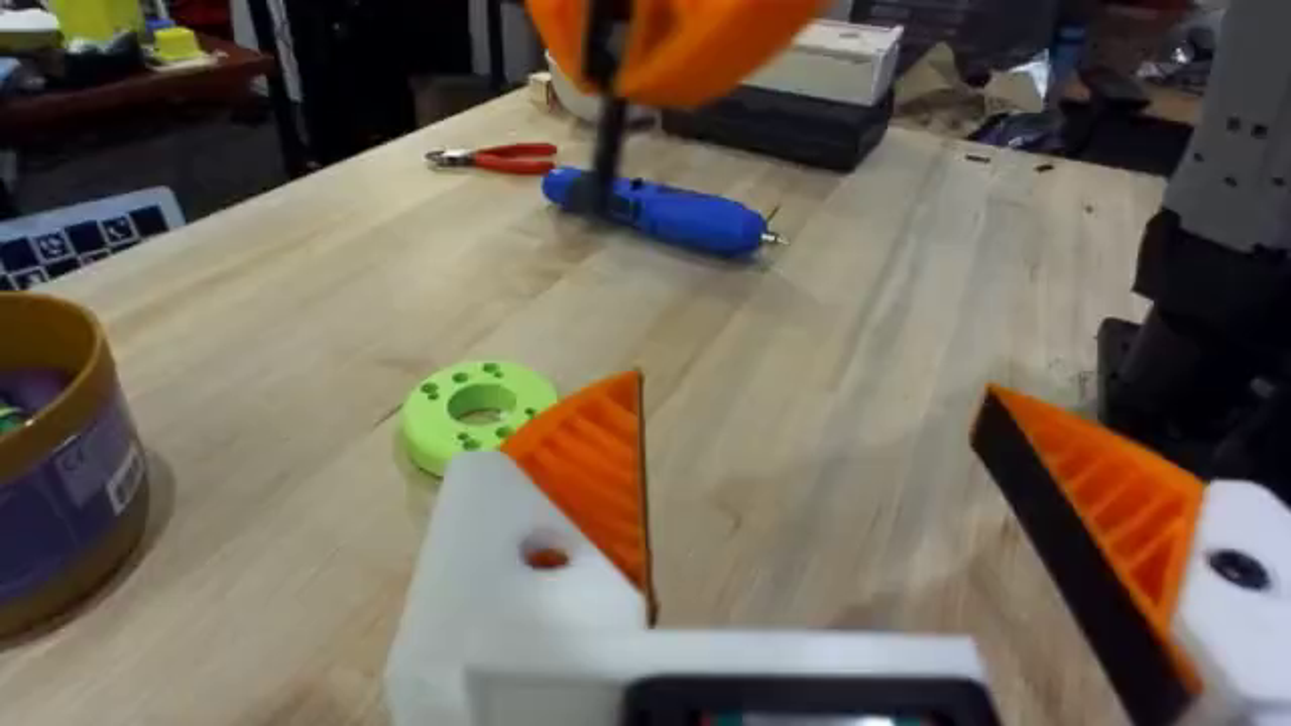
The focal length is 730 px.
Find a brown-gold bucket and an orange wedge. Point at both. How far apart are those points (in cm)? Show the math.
Brown-gold bucket: pixel (51, 485), depth: about 28.4 cm
Orange wedge: pixel (596, 474), depth: about 16.0 cm
Gap in the image plane: about 21.9 cm
Depth gap = 28.4 - 16.0 = 12.4 cm
Straight-line distance = sqrt(gap in the image plane^2 + depth gap^2) = sqrt(21.9^2 + 12.4^2) = 25.2 cm
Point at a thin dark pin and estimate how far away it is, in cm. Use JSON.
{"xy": [608, 130], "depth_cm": 11.4}
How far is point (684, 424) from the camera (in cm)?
43.7
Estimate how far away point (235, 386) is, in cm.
44.9
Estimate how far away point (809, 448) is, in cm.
42.6
